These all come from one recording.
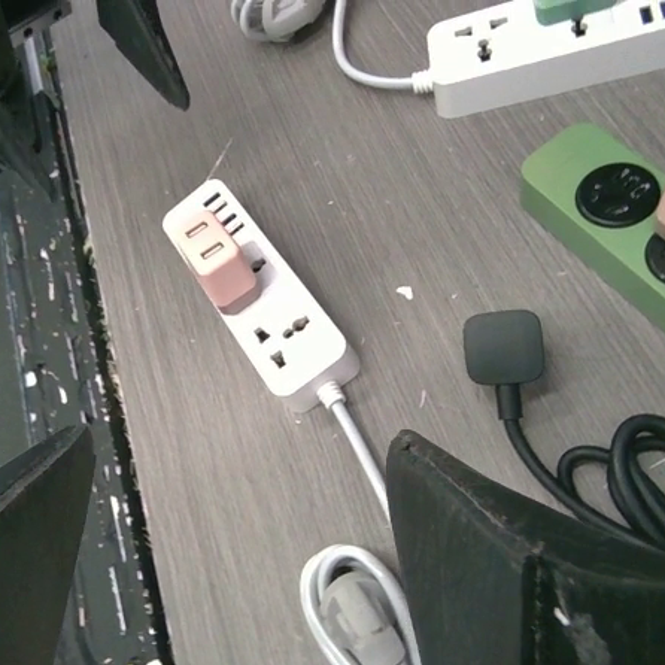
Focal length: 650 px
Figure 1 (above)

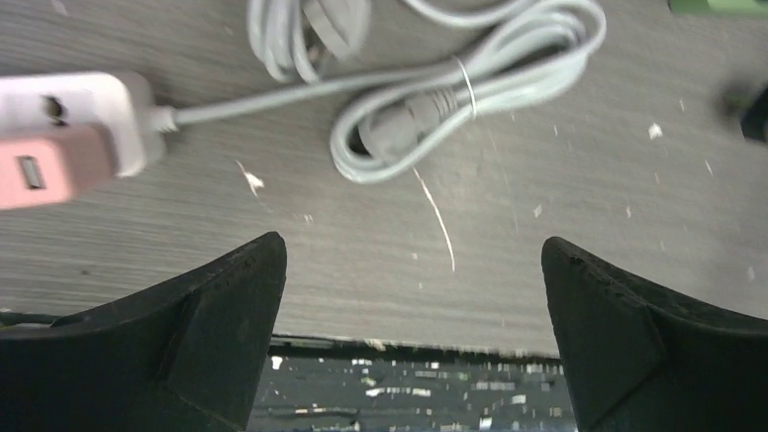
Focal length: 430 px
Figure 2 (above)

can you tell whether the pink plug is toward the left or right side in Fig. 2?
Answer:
left
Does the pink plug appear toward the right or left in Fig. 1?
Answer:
left
